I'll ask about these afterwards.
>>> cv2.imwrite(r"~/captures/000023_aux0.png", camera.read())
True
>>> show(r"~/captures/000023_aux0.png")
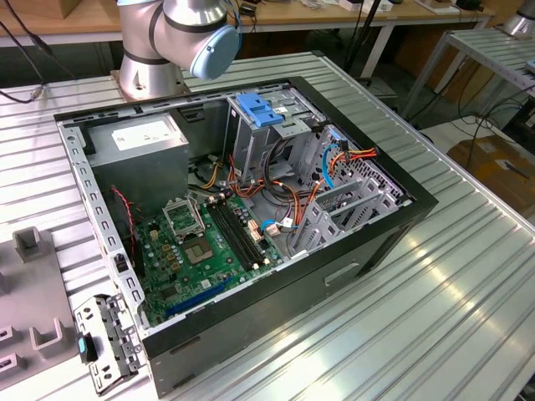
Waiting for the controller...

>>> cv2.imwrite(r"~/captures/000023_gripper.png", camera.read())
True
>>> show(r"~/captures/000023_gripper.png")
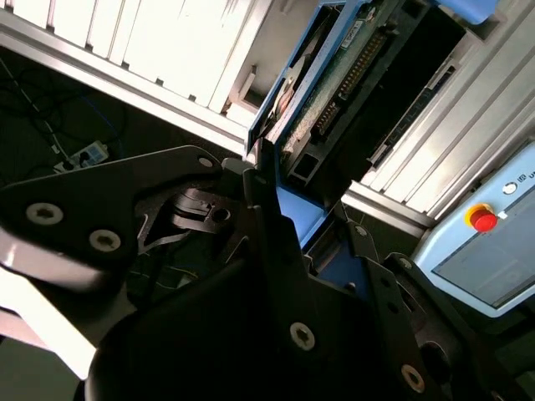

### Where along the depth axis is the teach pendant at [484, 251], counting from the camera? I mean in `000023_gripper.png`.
18.7 in.

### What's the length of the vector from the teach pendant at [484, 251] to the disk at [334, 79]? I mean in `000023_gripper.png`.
18.5 in.

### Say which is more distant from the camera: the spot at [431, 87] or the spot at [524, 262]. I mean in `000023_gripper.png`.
The spot at [524, 262].

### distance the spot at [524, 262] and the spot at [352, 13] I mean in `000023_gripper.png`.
20.7 in.

